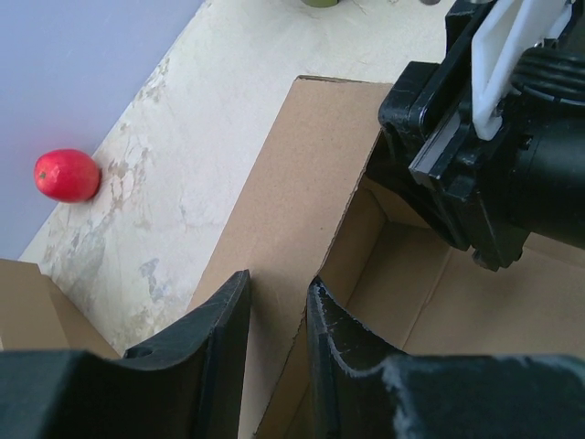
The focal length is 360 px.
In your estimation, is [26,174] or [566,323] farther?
[26,174]

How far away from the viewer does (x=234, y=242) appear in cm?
16.1

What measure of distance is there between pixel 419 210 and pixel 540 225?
79 millimetres

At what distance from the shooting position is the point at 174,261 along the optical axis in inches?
16.54

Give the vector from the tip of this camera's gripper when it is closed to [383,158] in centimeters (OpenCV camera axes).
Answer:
(5.1, -5.6, 3.1)

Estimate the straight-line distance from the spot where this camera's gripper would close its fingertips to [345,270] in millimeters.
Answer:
141

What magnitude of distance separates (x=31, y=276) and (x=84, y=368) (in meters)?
0.479

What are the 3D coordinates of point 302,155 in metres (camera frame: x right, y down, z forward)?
(0.002, -0.029, 0.153)

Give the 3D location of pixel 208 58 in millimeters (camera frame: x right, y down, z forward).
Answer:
(-123, -226, 486)

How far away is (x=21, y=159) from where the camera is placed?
500mm

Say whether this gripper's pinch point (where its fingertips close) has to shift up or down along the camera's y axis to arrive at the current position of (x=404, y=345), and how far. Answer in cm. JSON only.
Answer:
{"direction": "down", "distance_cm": 7.4}

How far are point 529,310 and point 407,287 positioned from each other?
0.284 feet

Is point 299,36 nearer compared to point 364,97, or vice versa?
point 364,97

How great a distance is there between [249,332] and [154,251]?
335mm

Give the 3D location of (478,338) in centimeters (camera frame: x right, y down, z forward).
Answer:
(13.4, 8.6, 26.2)

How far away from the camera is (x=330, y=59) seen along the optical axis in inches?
15.40

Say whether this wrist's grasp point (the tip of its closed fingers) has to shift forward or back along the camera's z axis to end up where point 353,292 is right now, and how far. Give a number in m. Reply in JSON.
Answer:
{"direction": "forward", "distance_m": 0.162}

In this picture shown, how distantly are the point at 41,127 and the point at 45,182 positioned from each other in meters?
0.083

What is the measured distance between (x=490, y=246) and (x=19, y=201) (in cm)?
63.6

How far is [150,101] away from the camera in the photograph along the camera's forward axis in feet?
1.715

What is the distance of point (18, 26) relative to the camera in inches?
16.36

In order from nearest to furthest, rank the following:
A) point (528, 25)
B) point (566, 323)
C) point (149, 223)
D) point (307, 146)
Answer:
point (528, 25) → point (307, 146) → point (566, 323) → point (149, 223)

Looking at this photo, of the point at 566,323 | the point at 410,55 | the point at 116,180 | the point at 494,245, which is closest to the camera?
the point at 494,245

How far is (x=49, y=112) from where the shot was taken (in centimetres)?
48.9

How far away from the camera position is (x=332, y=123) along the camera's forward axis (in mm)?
150

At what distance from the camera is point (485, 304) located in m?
0.266

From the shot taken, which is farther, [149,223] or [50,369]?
[149,223]
